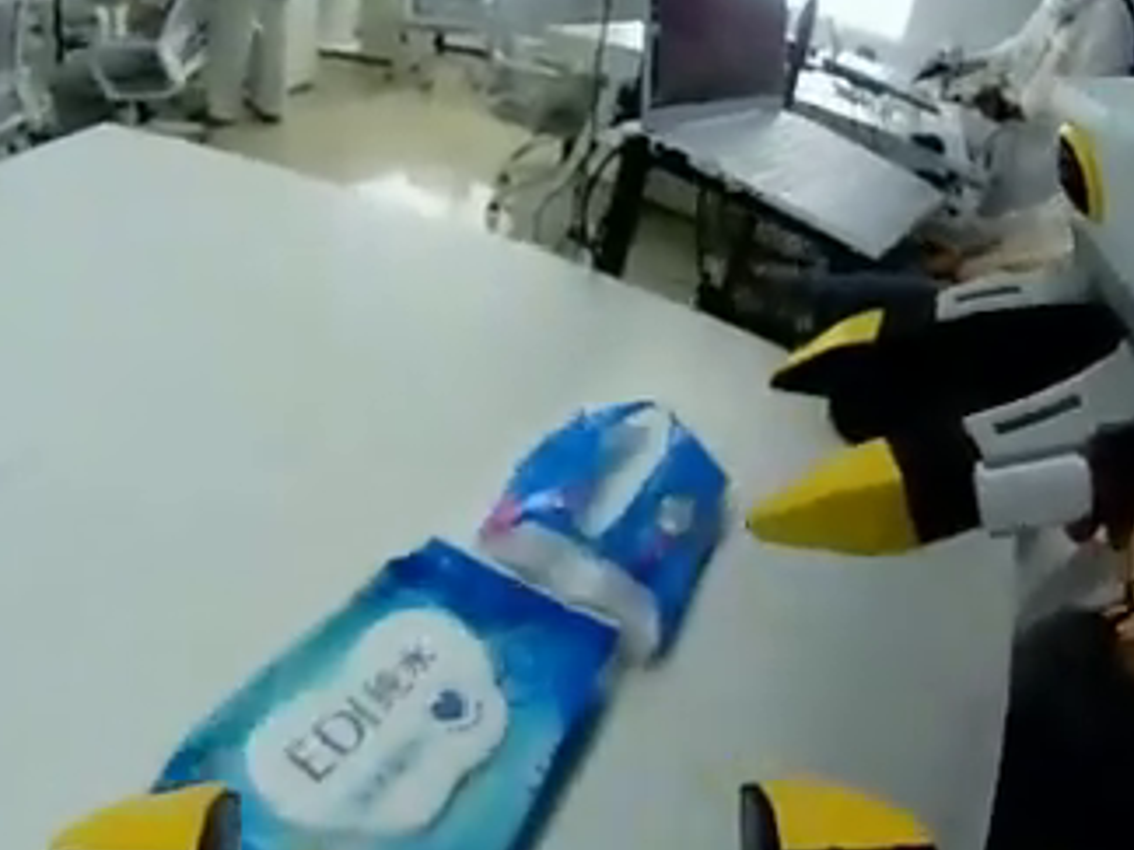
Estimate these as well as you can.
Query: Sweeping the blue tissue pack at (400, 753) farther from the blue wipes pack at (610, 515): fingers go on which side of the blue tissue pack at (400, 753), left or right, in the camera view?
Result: right
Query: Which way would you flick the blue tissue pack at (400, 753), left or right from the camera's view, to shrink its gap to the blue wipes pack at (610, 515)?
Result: right
